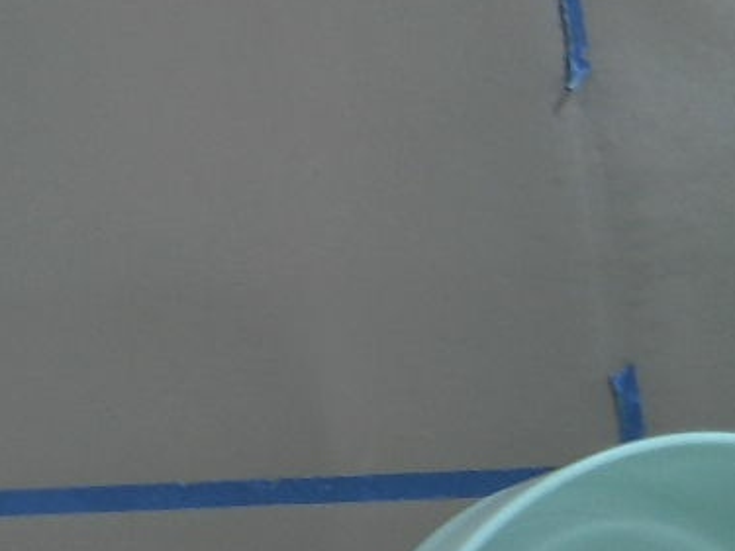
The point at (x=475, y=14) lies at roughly 0.395 metres from the camera.
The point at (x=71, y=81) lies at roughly 0.384 metres from the camera.
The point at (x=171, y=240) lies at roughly 0.365 metres from the camera.
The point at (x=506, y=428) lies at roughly 0.347 metres from the camera.
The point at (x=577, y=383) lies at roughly 0.352 metres from the camera.
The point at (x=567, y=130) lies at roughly 0.380 metres from the camera.
